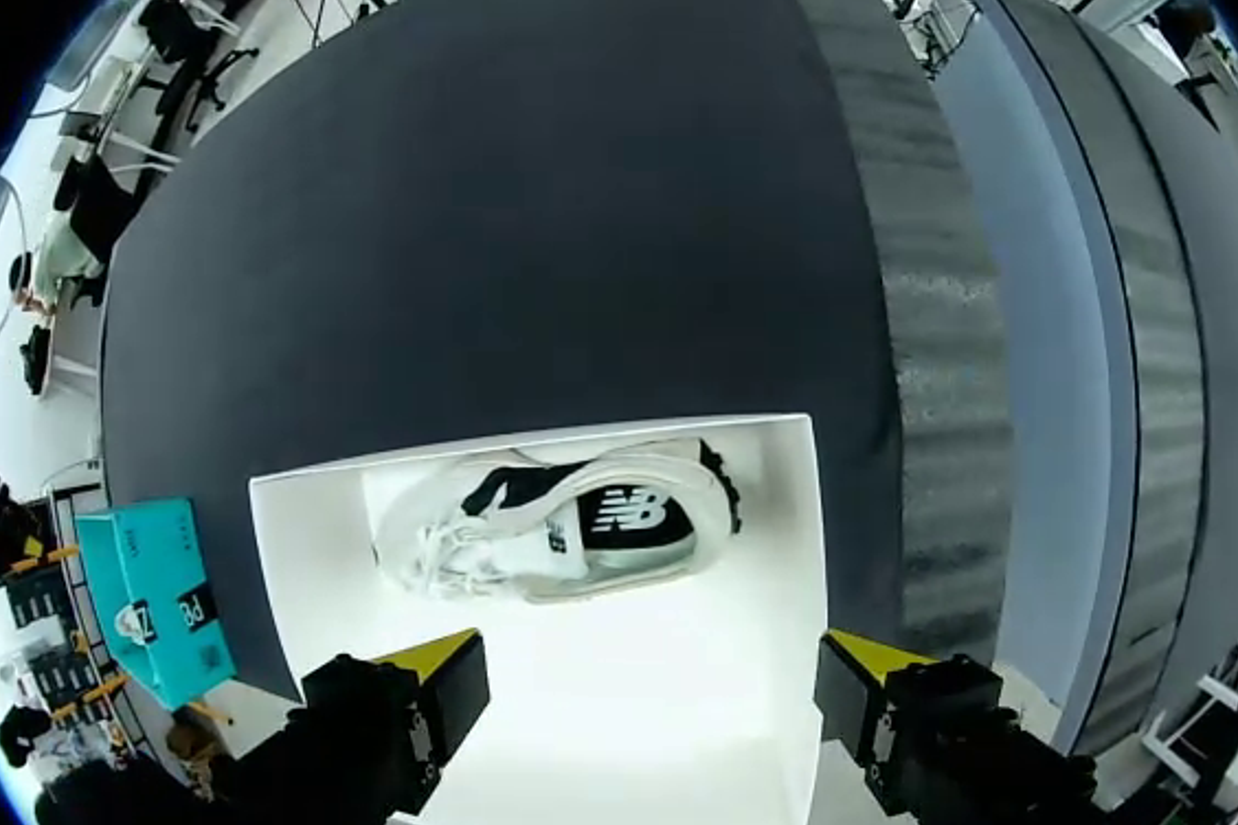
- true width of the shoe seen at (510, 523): 9 cm
